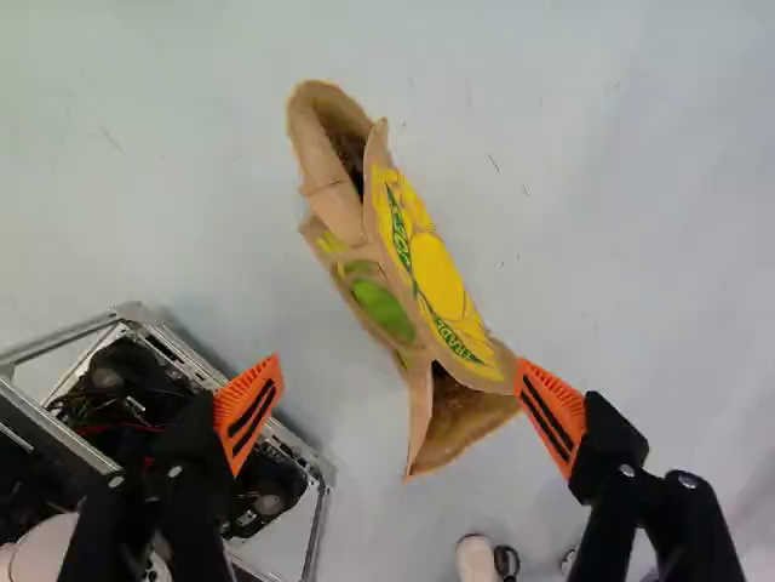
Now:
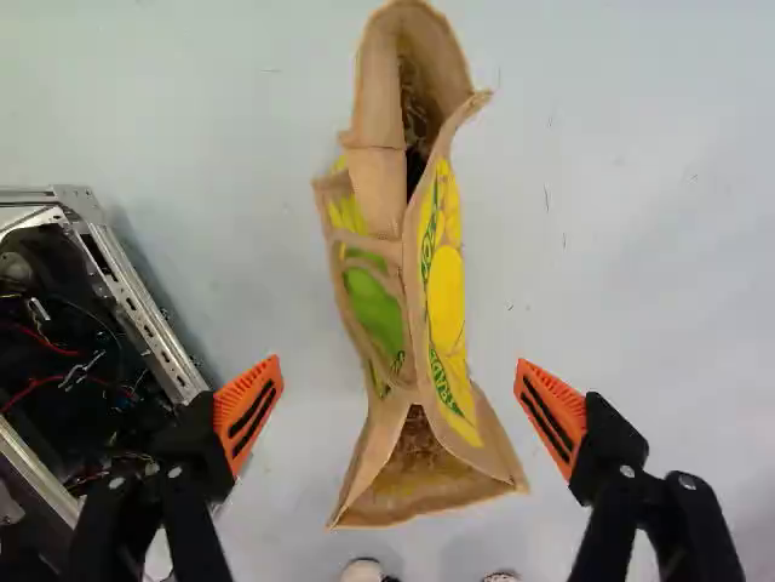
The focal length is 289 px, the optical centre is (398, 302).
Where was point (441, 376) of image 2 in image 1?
[452, 337]
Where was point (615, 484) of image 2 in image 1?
on the gripper
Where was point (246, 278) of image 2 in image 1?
[278, 325]
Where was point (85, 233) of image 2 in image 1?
[148, 335]
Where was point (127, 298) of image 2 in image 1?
[196, 373]
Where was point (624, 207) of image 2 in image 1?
[564, 140]
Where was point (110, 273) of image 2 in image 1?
[177, 358]
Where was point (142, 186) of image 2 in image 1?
[176, 284]
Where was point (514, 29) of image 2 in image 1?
[407, 44]
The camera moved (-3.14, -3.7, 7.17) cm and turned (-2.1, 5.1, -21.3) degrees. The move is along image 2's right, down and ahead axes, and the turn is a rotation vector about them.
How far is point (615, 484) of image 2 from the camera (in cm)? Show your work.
Same point in image 1: it moves with the camera, so can't triangulate
Estimated depth ≈ 9.8 cm
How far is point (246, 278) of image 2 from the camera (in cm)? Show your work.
Same point in image 1: (278, 325)
Lens distortion: small
Without the rotation = (278, 325) rotated by (2.1, -5.1, 21.3) degrees = (249, 263)
Shift in y = 263 − 278 = -15 px
Pixels from centre = 263 − 302 = -39 px
Depth = (focal length × move down − pixels from centre × move ahead) ÷ shift = (289 × (-3.7) − (-39) × 7.17) ÷ (-15) = (-1069.3 − (-279.63)) ÷ (-15) = -789.67 ÷ (-15) = 52.6 cm
